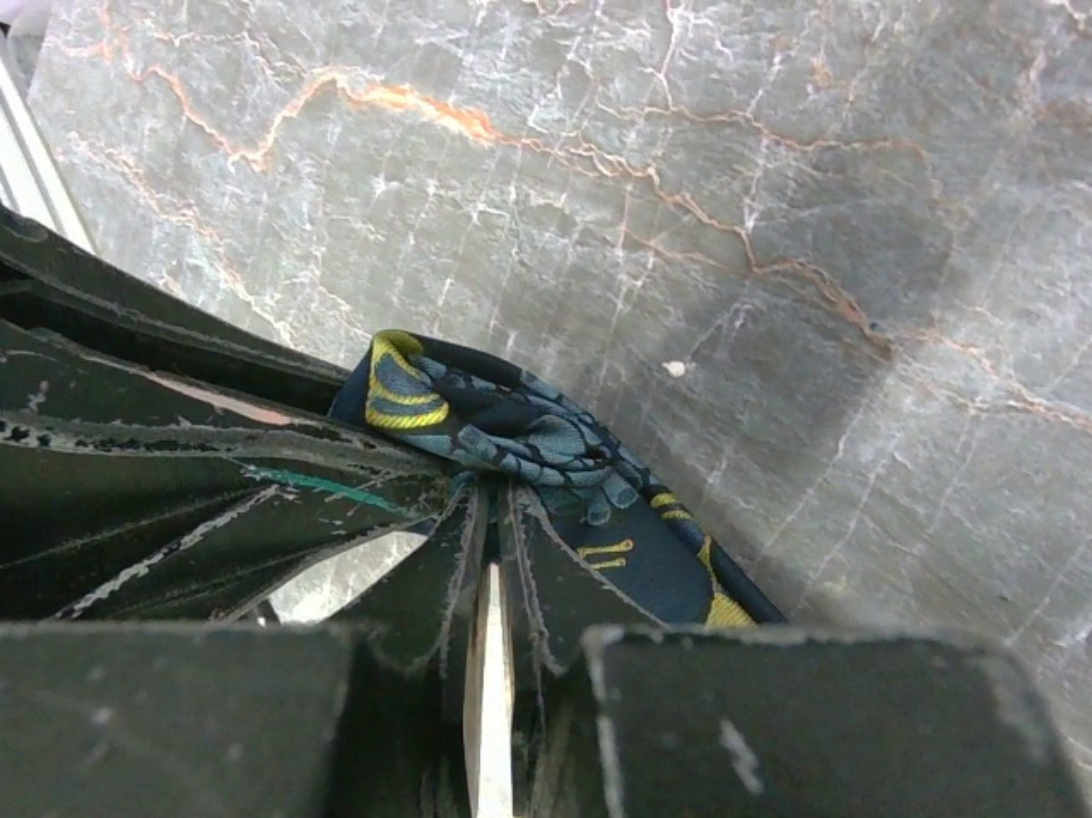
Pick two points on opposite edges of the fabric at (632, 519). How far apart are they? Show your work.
True size ≈ 9.2 cm
Opposite edges: (367, 354), (780, 611)
Apparent size = √((780 − 367)² + (611 − 354)²) = 486 px
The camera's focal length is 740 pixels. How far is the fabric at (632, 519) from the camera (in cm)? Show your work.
Depth = focal length × true size / apparent size = 740 × 9.2 / 486 = 14.0 cm
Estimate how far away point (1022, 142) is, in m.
0.119
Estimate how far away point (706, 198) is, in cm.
15.3
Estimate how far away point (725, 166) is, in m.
0.150
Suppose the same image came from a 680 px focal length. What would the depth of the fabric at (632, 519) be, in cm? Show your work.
Depth = focal length × true size / apparent size = 680 × 9.2 / 486 = 12.9 cm
